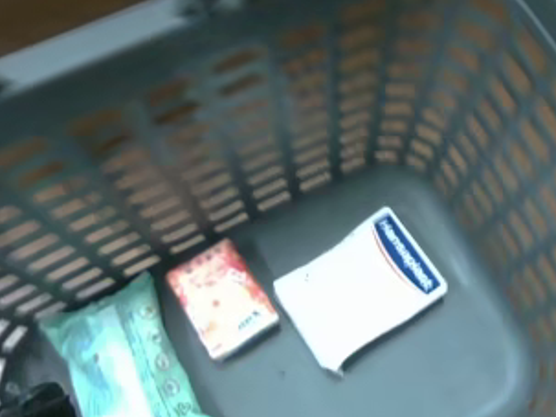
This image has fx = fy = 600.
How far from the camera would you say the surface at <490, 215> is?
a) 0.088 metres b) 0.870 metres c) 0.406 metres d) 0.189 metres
c)
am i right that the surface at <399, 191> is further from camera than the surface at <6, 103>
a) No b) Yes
b)
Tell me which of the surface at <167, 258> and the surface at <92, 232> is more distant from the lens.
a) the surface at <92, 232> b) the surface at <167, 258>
b)
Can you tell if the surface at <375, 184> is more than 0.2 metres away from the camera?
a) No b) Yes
b)
